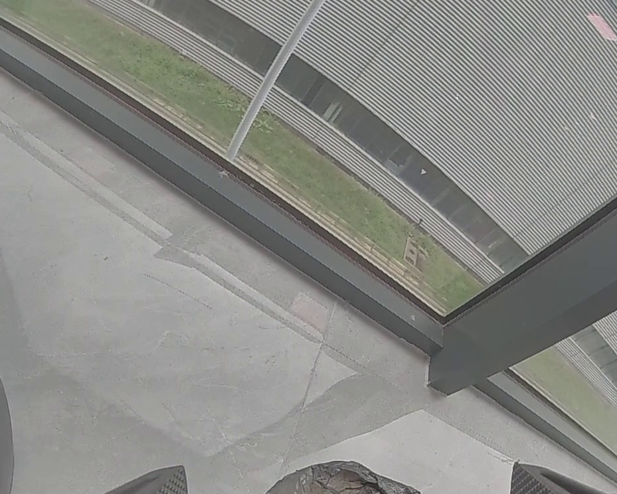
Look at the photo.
closer one? pixel x=99, y=60 / pixel x=582, y=449
Tell me briefly. Answer: Comparing pixel x=99, y=60 and pixel x=582, y=449, the smaller distance from the camera belongs to pixel x=99, y=60.
What's the camera depth reading for pixel x=88, y=429 (centimeters)? Tell me briefly. Answer: The depth of pixel x=88, y=429 is 34.1 cm.
hey which is further back, pixel x=121, y=463 or pixel x=325, y=267
Tell me briefly. Answer: Out of pixel x=121, y=463 and pixel x=325, y=267, the one further from the camera is pixel x=325, y=267.
For this image, determine the depth of pixel x=70, y=174. Report lengths in centimeters. Tell me briefly. Answer: In this image, the depth of pixel x=70, y=174 is roughly 54.3 cm.
Please report the distance between the lens and pixel x=123, y=165. Report lengths in centimeters. Tell me briefly. Answer: From the lens, pixel x=123, y=165 is about 61.9 cm away.
Distance of pixel x=70, y=174 relative to pixel x=582, y=449 (centimeters)? Tell me briefly. Answer: A straight line from pixel x=582, y=449 to pixel x=70, y=174 would be 153.9 cm long.
I'm wondering how far pixel x=123, y=165 is from pixel x=121, y=463. Report lengths in centimeters. Tell me briefly. Answer: The real-world distance between pixel x=121, y=463 and pixel x=123, y=165 is approximately 51.0 cm.
distance pixel x=325, y=267 and pixel x=88, y=429
Report lengths in centimeters. Tell me briefly. Answer: Pixel x=88, y=429 lies at a distance from pixel x=325, y=267 of about 48.6 cm.
